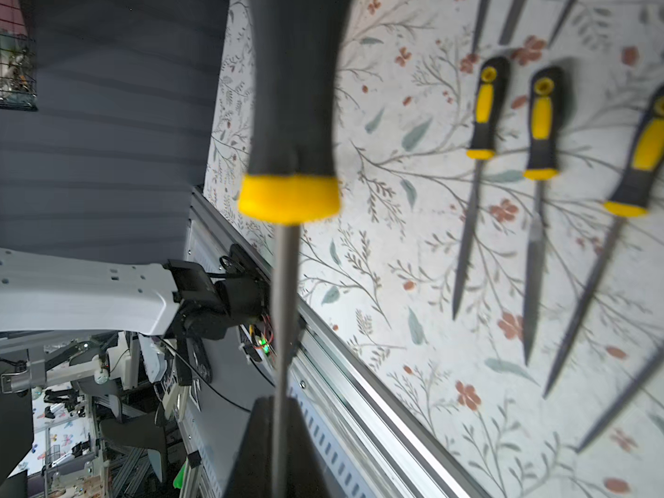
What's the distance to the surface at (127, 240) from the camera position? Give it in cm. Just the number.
58.2
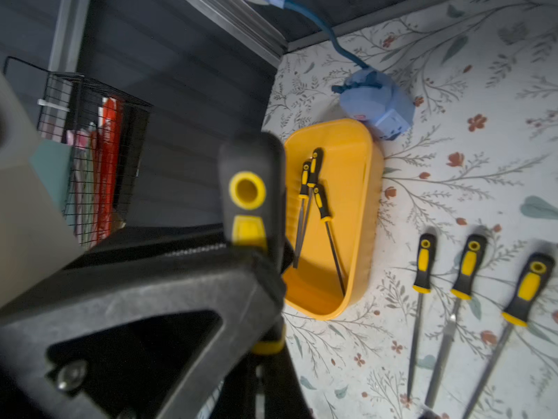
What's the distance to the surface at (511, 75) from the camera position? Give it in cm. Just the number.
25.8
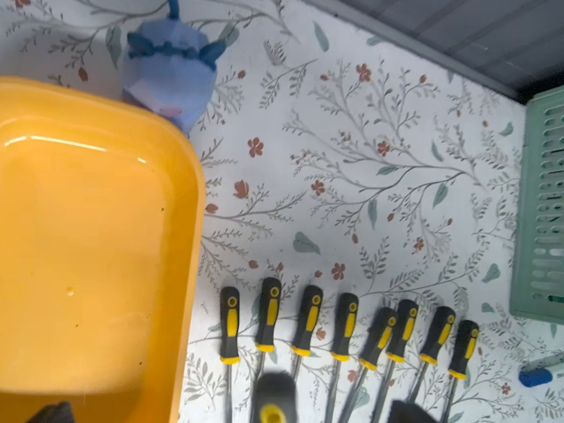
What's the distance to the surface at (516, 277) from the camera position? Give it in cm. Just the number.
45.7
